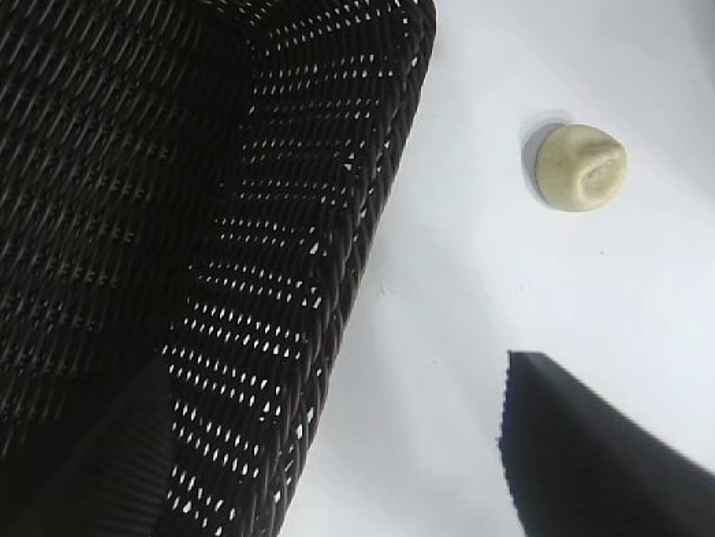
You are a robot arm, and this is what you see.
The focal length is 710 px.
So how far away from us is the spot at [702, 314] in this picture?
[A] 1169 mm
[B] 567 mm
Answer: [B] 567 mm
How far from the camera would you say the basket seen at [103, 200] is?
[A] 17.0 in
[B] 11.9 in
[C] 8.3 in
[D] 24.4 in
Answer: [B] 11.9 in
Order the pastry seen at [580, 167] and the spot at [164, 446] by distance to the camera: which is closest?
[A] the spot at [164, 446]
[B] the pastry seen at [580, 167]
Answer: [A] the spot at [164, 446]
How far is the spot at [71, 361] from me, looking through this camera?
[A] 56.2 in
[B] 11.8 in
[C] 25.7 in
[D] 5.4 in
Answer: [B] 11.8 in
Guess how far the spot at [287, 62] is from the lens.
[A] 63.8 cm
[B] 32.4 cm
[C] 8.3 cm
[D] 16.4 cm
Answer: [B] 32.4 cm
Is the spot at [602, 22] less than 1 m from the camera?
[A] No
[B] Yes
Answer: [B] Yes
